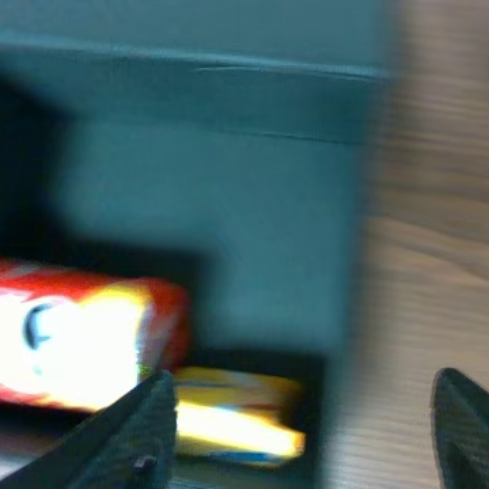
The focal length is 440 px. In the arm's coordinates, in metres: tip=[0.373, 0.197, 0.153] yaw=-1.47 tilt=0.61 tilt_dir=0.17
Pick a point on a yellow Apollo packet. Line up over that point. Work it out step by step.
Yellow Apollo packet: pixel (235, 402)
Going straight down, the gripper lands at: (311, 355)
Offset right in the picture ~ -0.034 m
Offset up in the picture ~ -0.018 m
Picture right, in the arm's axes = (cos(yaw), sin(yaw)) = (cos(-1.47), sin(-1.47)) = (0.101, -0.995)
Picture up, in the arm's axes = (-sin(yaw), cos(yaw)) = (0.995, 0.101)
Move = offset right * picture right + offset up * picture up = -0.034 * (0.101, -0.995) + (-0.018) * (0.995, 0.101) = (-0.021, 0.032) m
New position = tip + move = (0.373, 0.197) + (-0.021, 0.032) = (0.352, 0.229) m
Length of the move = sqrt((-0.021)**2 + 0.032**2) = 0.038 m
Lined up before moving (within 0.02 m)? 0.038 >= 0.02, so no
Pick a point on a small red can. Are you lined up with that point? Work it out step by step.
Small red can: pixel (38, 334)
Going straight down, the gripper lands at: (311, 355)
Offset right in the picture ~ -0.118 m
Offset up in the picture ~ 0.011 m
Picture right, in the arm's axes = (cos(yaw), sin(yaw)) = (cos(-1.47), sin(-1.47)) = (0.101, -0.995)
Picture up, in the arm's axes = (-sin(yaw), cos(yaw)) = (0.995, 0.101)
Move = offset right * picture right + offset up * picture up = -0.118 * (0.101, -0.995) + 0.011 * (0.995, 0.101) = (-0.001, 0.119) m
New position = tip + move = (0.373, 0.197) + (-0.001, 0.119) = (0.372, 0.316) m
Length of the move = sqrt((-0.001)**2 + 0.119**2) = 0.119 m
Lined up (within 0.02 m)? 0.119 >= 0.02, so no
